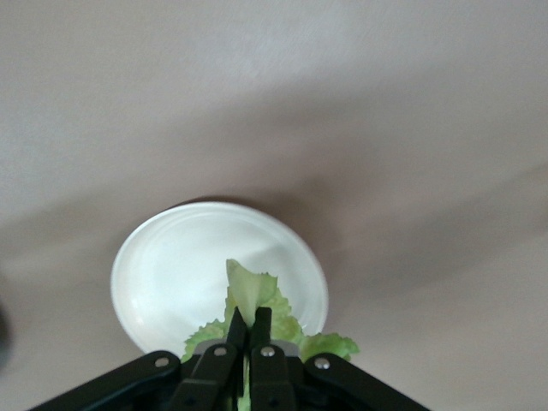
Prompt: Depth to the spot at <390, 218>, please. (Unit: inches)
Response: 11.7 inches

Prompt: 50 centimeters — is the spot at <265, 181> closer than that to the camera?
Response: Yes

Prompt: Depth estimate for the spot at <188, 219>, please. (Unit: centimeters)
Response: 29.9 centimeters

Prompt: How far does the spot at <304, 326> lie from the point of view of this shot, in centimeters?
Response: 32.8 centimeters

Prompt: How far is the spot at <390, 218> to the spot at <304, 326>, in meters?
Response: 0.135 meters

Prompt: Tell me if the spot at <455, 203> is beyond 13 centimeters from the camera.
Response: Yes

